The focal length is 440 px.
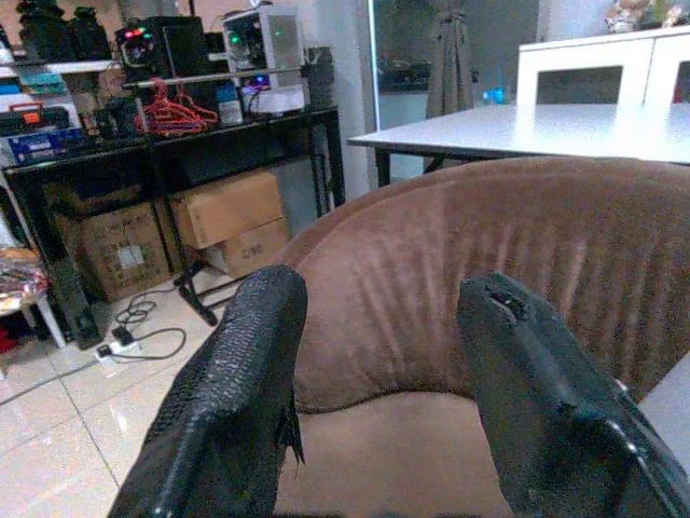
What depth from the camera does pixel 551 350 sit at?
67 mm

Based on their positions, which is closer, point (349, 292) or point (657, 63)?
point (349, 292)

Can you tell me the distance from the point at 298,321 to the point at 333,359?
0.610 meters

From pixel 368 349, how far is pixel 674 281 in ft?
1.346

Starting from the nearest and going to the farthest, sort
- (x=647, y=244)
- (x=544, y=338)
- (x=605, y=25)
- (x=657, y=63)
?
(x=544, y=338)
(x=647, y=244)
(x=657, y=63)
(x=605, y=25)

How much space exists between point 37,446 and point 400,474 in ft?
3.848

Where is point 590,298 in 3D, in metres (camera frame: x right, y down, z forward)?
(0.310, 0.050, 0.562)

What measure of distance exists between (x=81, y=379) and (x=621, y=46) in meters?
1.904

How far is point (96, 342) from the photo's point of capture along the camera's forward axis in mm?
1656

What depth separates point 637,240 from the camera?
1.762ft

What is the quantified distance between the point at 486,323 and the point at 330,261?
0.597 metres

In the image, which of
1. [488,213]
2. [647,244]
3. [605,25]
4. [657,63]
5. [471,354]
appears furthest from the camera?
[605,25]

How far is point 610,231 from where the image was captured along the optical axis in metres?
0.559

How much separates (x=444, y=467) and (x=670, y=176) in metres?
0.473

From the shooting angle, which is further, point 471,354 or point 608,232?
point 608,232

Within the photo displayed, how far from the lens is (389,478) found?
0.554 meters

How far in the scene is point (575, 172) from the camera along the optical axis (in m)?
0.622

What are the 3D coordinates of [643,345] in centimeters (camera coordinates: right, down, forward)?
(34.8, 10.2, 51.7)

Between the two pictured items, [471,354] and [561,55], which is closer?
[471,354]

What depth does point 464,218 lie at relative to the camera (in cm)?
67.2

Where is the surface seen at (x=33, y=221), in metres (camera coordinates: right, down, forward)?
(-1.047, -0.125, 1.438)

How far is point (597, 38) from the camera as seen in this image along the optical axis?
1160 millimetres

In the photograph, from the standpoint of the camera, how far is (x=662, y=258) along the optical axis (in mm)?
515
